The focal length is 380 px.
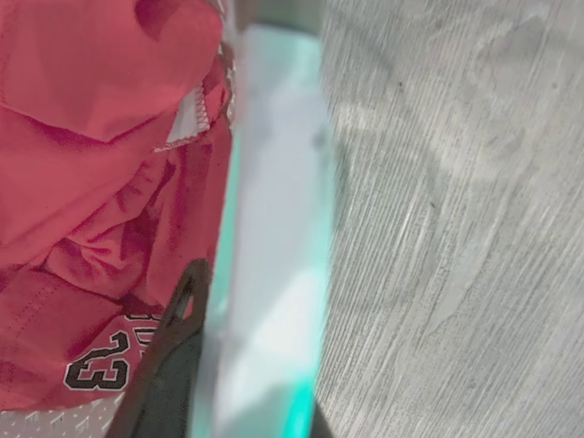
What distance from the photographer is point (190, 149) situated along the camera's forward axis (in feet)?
0.517

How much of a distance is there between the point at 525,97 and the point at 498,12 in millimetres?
43

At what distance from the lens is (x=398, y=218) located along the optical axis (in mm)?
217

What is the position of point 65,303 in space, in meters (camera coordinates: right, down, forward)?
(-0.102, 0.039, 0.155)

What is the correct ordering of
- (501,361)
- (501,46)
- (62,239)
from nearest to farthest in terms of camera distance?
(62,239) < (501,46) < (501,361)

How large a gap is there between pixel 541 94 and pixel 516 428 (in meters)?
0.191

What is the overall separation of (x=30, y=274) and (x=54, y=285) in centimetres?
1.2

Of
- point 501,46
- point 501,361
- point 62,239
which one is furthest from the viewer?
point 501,361

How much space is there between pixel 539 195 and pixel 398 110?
0.277 feet

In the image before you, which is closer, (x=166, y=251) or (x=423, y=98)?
(x=166, y=251)

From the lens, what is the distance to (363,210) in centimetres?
21.5

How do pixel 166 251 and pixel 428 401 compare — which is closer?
pixel 166 251

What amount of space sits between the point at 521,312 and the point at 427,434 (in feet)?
0.302

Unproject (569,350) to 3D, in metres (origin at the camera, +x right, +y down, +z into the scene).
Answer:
(0.152, 0.073, 0.238)

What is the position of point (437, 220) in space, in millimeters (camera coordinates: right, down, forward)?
(75, 0, 218)

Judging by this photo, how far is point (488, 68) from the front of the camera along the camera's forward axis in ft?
0.653

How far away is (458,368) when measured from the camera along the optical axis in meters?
0.240

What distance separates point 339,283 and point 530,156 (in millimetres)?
115

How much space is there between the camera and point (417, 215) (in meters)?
0.217

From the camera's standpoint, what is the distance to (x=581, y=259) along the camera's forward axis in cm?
22.5

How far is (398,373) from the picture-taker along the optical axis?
0.240 meters

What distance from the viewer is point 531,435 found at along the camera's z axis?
252 millimetres

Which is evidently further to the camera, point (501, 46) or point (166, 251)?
point (501, 46)
